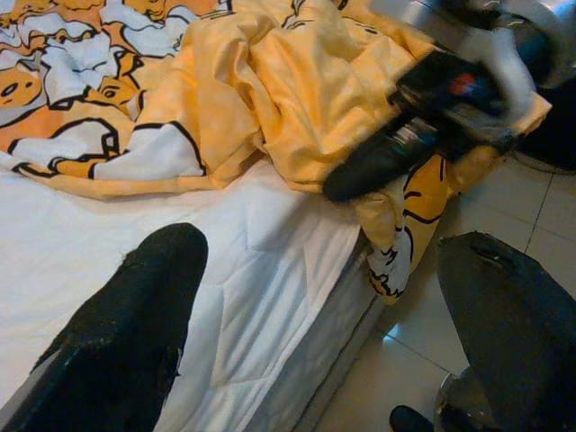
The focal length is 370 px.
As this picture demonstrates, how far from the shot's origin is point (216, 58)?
1.093 ft

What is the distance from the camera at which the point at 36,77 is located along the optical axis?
0.487 meters

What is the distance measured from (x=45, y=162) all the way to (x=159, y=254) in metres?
0.392

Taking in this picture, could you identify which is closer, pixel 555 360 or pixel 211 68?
pixel 555 360

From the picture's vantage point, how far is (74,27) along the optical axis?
23.09 inches

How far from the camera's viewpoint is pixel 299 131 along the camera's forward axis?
326 millimetres

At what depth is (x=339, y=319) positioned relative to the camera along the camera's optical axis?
0.445m

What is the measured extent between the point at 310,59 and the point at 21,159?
1.072ft

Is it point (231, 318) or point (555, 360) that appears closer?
point (555, 360)

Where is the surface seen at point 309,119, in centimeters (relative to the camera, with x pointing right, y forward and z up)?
(1.7, 33.6, 9.0)

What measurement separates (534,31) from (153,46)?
0.491m

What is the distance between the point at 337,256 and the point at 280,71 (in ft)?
0.610

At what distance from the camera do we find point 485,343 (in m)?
0.079

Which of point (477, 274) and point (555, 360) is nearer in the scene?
point (555, 360)

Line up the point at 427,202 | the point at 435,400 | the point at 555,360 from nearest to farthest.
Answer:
the point at 555,360 → the point at 427,202 → the point at 435,400

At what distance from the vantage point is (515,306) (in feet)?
0.231

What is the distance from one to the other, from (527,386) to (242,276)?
253 mm

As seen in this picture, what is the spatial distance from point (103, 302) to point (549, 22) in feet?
0.856

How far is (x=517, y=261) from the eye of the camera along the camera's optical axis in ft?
0.255

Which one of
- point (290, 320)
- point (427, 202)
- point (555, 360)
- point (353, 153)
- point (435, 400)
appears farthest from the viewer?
point (435, 400)

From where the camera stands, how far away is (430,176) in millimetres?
453

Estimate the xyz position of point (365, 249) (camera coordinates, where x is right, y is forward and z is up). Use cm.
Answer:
(8.2, 40.3, -3.5)

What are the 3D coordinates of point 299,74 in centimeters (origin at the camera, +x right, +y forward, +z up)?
(0.8, 34.7, 13.6)
